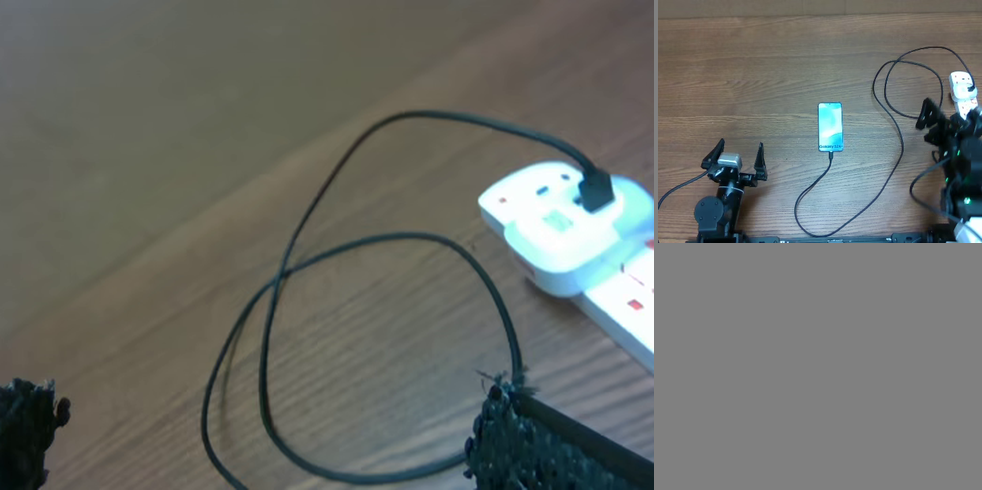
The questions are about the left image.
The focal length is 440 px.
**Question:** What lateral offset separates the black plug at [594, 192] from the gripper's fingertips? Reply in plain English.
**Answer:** 0.170 metres to the right.

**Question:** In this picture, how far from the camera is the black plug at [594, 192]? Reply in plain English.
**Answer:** 0.230 metres, roughly.

